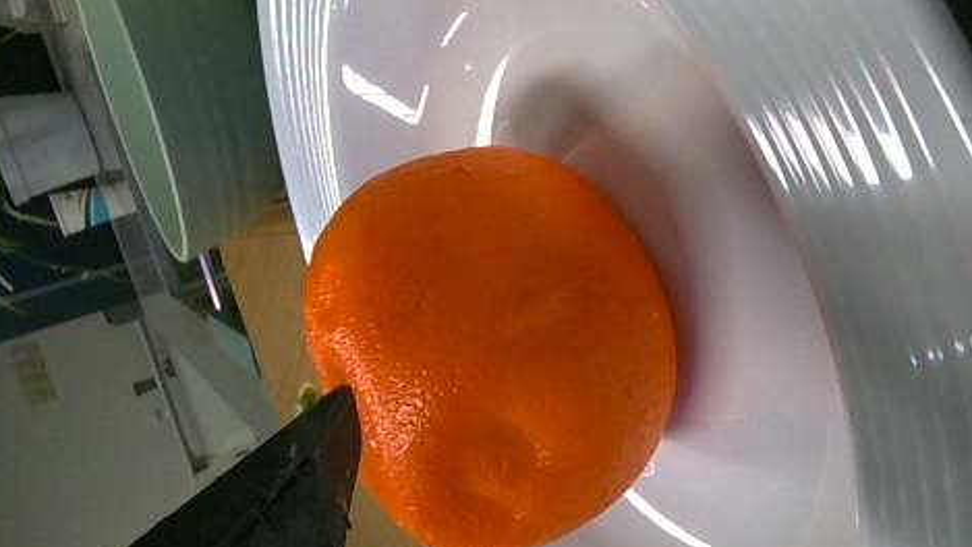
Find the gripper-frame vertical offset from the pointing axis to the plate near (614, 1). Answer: 1.4 inches up.
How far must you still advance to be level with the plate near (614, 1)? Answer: 2.1 inches.
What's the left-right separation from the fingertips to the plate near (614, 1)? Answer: 0.3 inches to the left.
